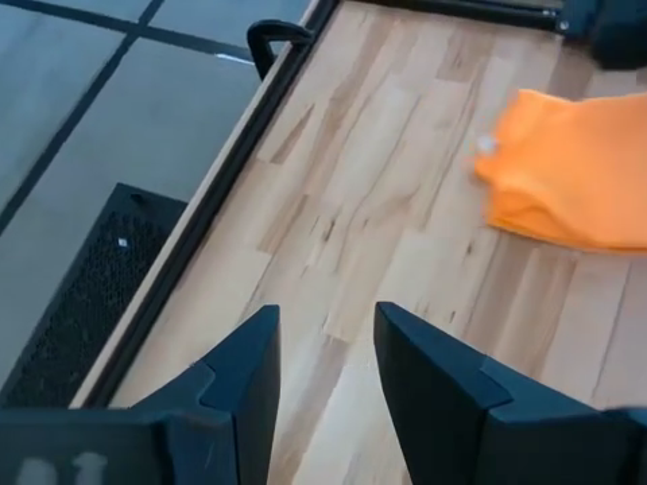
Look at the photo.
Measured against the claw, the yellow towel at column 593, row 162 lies right.
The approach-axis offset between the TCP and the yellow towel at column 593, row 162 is 0.32 metres.
